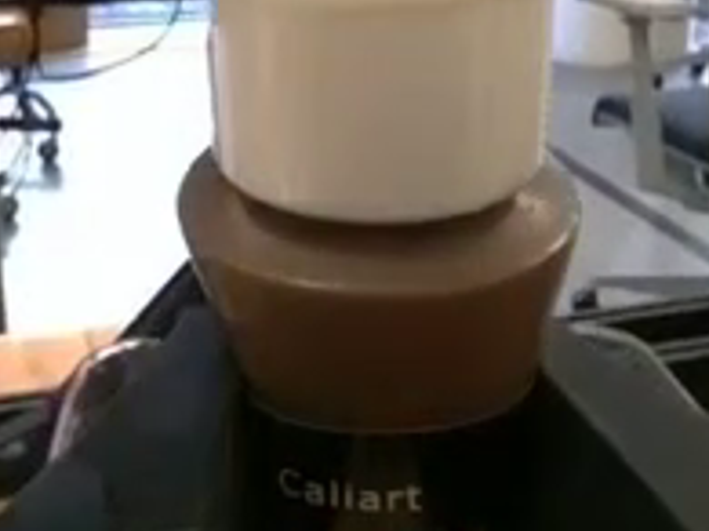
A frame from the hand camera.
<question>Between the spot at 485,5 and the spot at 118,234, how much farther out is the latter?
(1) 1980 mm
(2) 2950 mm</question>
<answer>2</answer>
